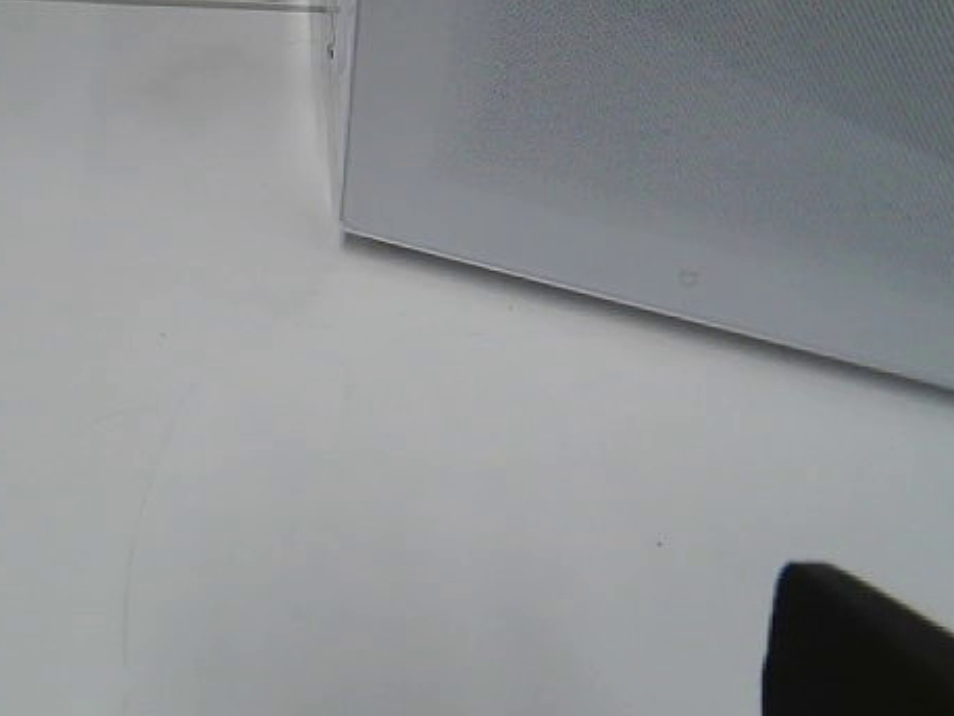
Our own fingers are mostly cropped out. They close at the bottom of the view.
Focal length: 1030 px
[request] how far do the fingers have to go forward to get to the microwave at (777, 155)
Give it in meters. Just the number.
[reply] 0.323
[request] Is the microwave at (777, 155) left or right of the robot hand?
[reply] right
